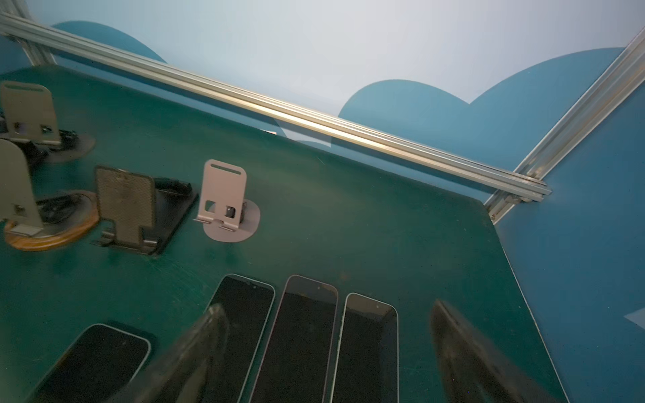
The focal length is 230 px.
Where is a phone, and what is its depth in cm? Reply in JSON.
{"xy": [292, 375], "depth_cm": 23.9}
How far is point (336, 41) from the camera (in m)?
0.420
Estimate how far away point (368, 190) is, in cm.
47.7
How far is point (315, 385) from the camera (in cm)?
23.7
